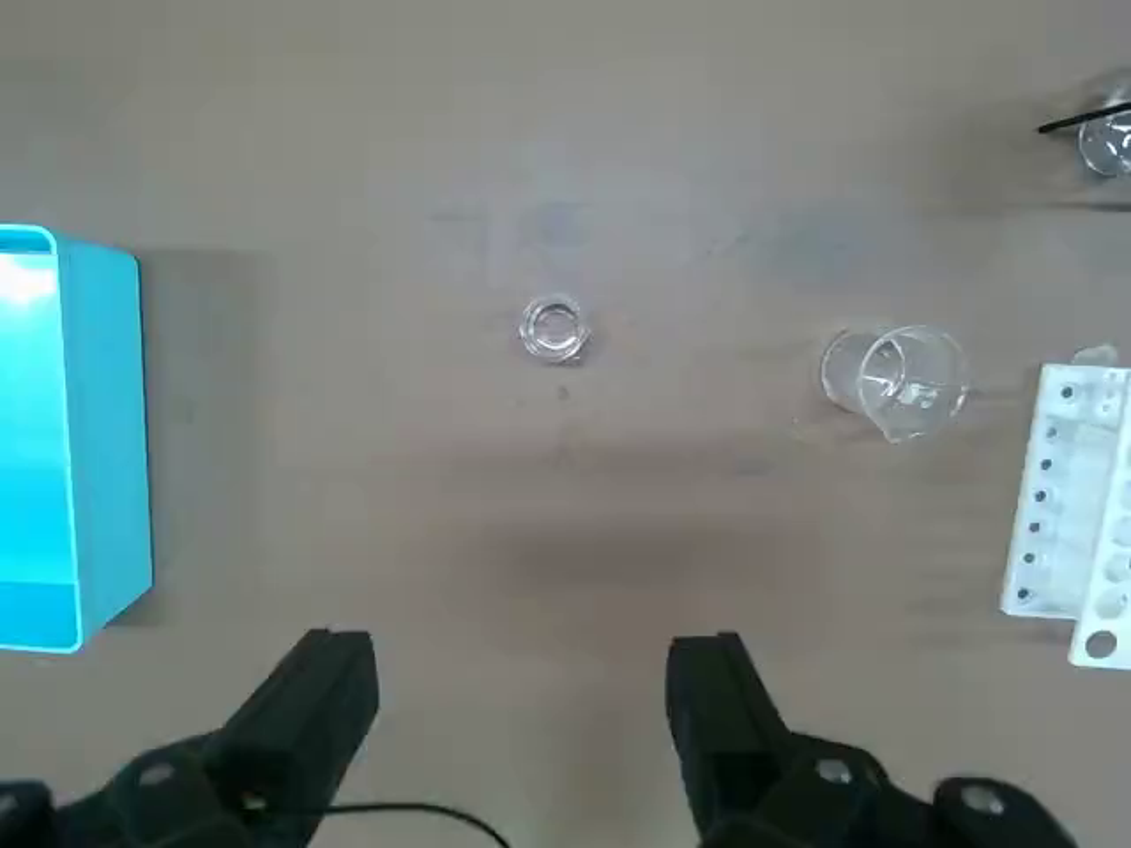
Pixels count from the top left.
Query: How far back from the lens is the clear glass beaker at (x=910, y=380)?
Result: 22.5 in
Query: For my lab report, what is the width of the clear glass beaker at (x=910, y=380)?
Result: 4.7 in
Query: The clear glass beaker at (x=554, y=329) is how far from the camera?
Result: 22.6 in
